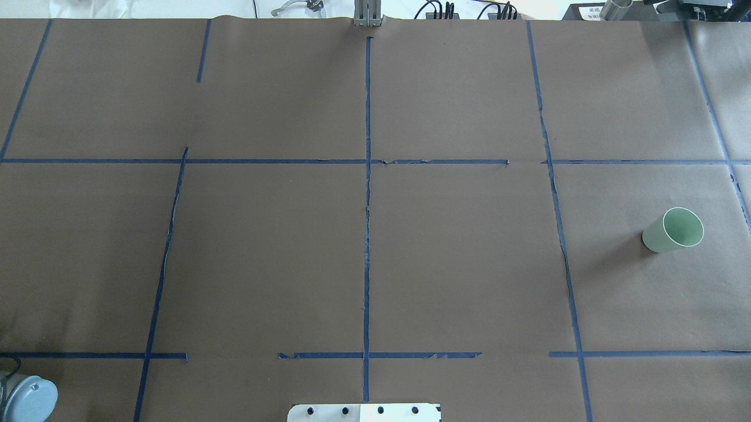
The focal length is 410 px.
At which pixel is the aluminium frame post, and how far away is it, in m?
(367, 12), 0.986 m
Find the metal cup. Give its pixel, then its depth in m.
(610, 10), 1.077 m
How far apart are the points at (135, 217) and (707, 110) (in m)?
1.29
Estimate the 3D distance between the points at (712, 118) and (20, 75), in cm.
161.9
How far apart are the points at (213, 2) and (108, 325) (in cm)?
92.7
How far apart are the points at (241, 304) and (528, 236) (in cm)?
59.1
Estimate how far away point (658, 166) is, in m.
0.90
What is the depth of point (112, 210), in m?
0.85
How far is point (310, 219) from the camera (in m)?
0.85
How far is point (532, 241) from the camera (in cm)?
83.7
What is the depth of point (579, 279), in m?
0.81
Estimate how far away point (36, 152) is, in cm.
89.8
